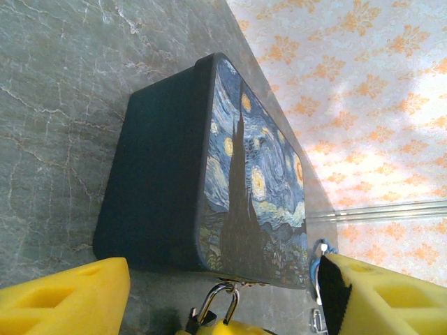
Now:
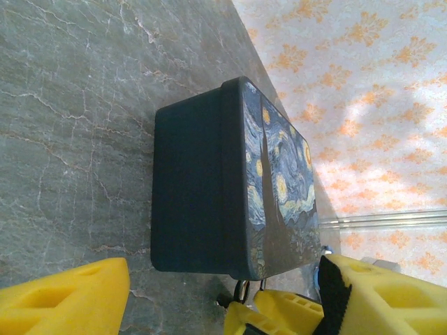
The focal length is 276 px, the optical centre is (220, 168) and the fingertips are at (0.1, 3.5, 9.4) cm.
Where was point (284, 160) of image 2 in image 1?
[266, 157]
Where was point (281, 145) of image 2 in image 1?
[263, 141]
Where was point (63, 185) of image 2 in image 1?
[37, 182]
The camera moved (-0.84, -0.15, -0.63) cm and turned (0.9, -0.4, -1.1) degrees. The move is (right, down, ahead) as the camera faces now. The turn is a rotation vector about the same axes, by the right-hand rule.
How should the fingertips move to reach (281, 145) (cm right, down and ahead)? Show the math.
In image 1: (263, 141)
Lens distortion: too large to triangulate
Estimated depth ≈ 22.1 cm
Right of the camera = (x - centre x) × depth / focal length = (281 - 220) × 22.1 / 276 = 4.9 cm
Down from the camera = (y - centre y) × depth / focal length = (145 - 168) × 22.1 / 276 = -1.8 cm
Offset = (right, down, depth) - fingertips = (4.9, -1.8, 22.1) - (0.1, 3.5, 9.4) = (4.8, -5.3, 12.7) cm
Between the fingers? no
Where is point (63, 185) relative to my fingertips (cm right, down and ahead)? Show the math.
In image 1: (37, 182)
Lens distortion: small
Without the rotation = (37, 182) rotated by (-0.9, 0.4, 1.1) degrees = (39, 183)
Disparity in x = 39 - 63 = -24 px
Pixels from centre = 39 - 220 = -181 px
Depth = (focal length × move right - pixels from centre × move ahead) / disparity = (276 × (-0.84) - (-181) × (-0.63)) / (-24) = (-231.84 - 114.03) / (-24) = -345.87 / (-24) = 14.4 cm
Right of the camera = (x - centre x) × depth / focal length = (63 - 220) × 14.4 / 276 = -8.2 cm
Down from the camera = (y - centre y) × depth / focal length = (185 - 168) × 14.4 / 276 = 0.9 cm
Offset = (right, down, depth) - fingertips = (-8.2, 0.9, 14.4) - (0.1, 3.5, 9.4) = (-8.3, -2.6, 5.0) cm
Between the fingers? no
